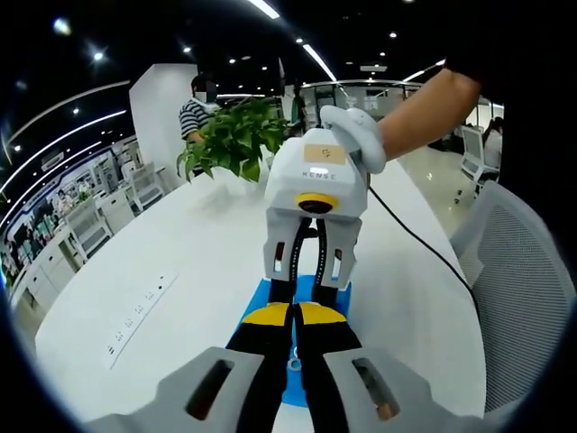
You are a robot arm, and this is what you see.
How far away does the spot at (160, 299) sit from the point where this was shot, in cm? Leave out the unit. 29.1
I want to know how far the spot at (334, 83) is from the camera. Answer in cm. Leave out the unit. 478.9
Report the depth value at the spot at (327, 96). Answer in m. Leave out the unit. 5.077
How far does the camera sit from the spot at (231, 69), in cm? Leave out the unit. 337.5
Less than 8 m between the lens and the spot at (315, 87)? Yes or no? yes
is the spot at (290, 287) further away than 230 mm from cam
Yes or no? no
